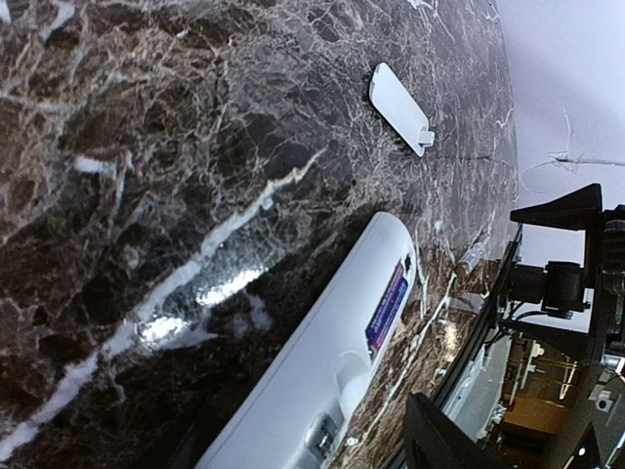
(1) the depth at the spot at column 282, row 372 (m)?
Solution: about 0.090 m
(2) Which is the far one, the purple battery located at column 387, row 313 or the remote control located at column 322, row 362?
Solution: the purple battery
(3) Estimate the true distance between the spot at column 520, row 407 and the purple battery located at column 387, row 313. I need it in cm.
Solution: about 428.2 cm
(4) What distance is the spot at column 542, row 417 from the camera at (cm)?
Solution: about 278.7 cm
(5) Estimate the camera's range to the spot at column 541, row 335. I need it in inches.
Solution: about 7.8 in
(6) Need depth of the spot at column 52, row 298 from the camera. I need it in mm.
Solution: about 65 mm
